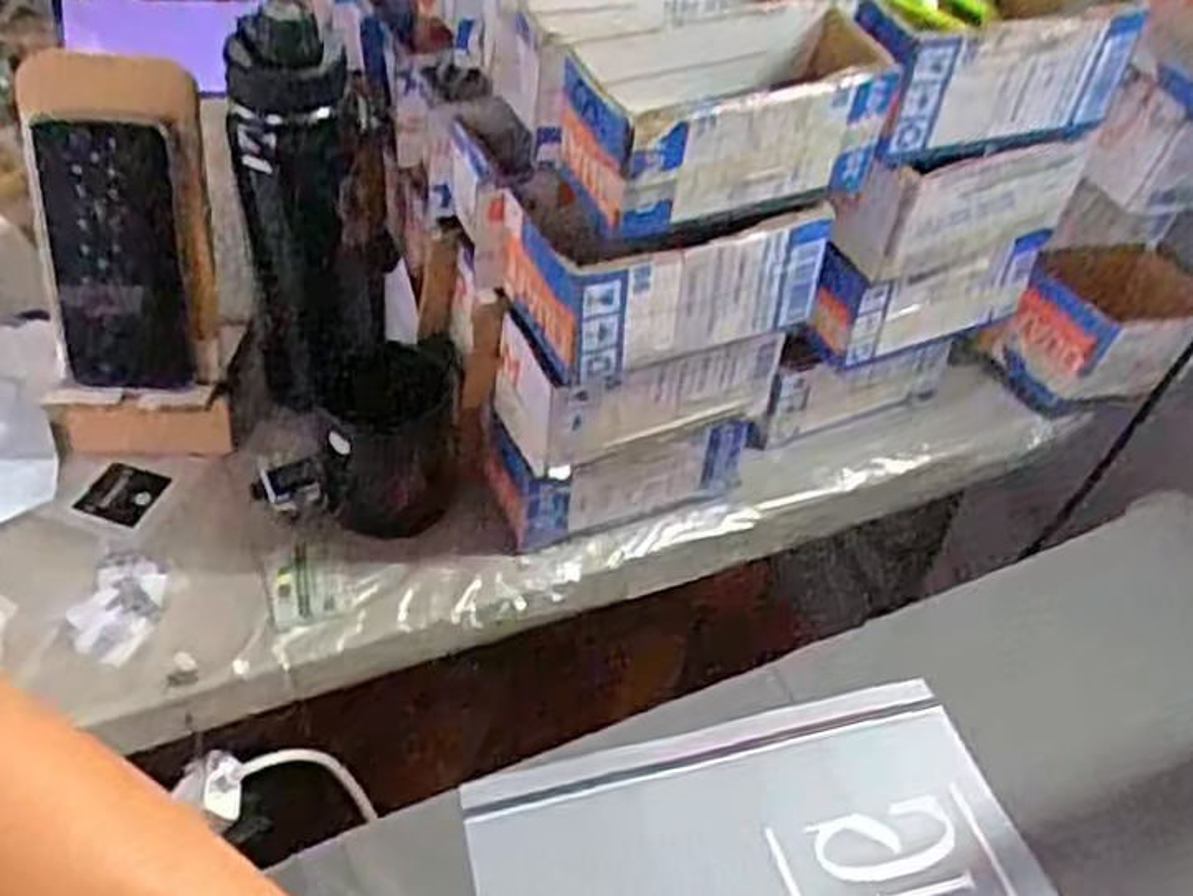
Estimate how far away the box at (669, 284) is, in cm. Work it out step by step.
Edge pixels: (502, 288), (815, 296)
Actual span ≈ 17.3 cm
Span in pixels = sqrt((815 - 502)^2 + (296 - 288)^2) = 313 px
Focal length ≈ 1160 px
Distance = focal length * actual span / span in pixels = 1160 * 17.3 / 313 = 64.1 cm
